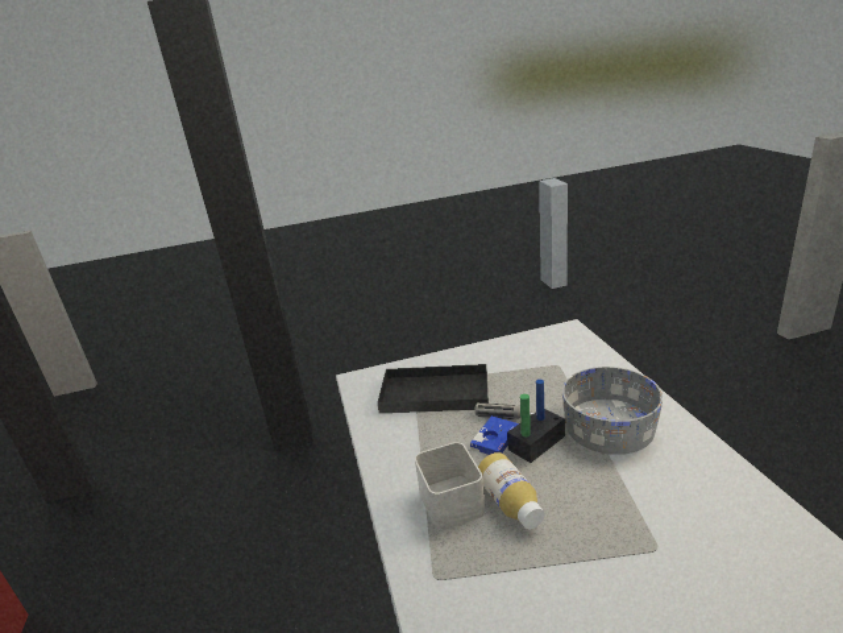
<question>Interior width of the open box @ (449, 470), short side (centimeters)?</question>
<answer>6.6</answer>
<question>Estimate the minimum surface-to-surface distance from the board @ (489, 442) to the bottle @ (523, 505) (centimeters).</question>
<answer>3.8</answer>
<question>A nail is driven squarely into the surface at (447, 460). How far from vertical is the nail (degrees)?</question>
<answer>90</answer>
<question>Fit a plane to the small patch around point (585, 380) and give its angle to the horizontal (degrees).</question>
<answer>86</answer>
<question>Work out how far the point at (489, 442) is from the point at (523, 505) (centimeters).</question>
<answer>15.6</answer>
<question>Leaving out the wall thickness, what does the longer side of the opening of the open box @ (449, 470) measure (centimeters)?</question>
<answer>7.8</answer>
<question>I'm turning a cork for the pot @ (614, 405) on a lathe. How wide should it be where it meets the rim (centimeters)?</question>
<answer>13.3</answer>
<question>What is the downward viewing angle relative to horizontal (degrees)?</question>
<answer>27</answer>
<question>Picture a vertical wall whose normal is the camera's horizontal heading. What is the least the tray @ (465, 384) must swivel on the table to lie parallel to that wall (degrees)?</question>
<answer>5</answer>
